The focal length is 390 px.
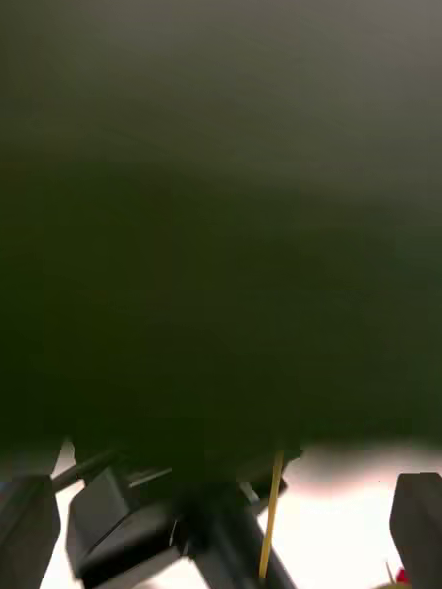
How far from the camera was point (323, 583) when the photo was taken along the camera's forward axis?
1.218 ft

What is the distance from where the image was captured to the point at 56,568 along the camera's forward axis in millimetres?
445

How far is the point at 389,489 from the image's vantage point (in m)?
0.429

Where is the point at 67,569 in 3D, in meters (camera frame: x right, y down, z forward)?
(-0.174, 0.312, 0.440)

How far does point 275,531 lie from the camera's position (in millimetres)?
422

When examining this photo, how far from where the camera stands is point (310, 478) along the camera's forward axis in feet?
1.515

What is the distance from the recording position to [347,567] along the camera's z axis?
378mm

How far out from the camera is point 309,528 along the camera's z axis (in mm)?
415

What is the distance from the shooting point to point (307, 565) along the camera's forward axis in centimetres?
38.7

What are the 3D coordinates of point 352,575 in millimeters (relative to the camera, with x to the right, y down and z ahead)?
(124, 266, 371)

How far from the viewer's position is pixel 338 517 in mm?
418

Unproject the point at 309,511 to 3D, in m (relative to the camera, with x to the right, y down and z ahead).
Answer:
(0.097, 0.238, 0.430)
